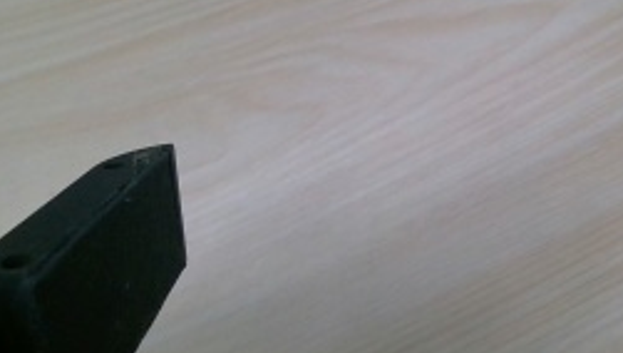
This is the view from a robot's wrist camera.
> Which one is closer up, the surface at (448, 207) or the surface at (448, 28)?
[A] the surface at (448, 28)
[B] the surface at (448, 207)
B
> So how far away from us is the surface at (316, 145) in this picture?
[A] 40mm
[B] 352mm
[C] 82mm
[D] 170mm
D
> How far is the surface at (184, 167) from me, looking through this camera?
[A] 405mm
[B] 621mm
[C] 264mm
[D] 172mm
D
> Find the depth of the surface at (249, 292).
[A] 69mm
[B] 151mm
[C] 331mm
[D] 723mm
B
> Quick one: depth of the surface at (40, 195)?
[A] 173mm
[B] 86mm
A
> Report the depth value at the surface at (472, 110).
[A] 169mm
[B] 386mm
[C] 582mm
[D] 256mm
A
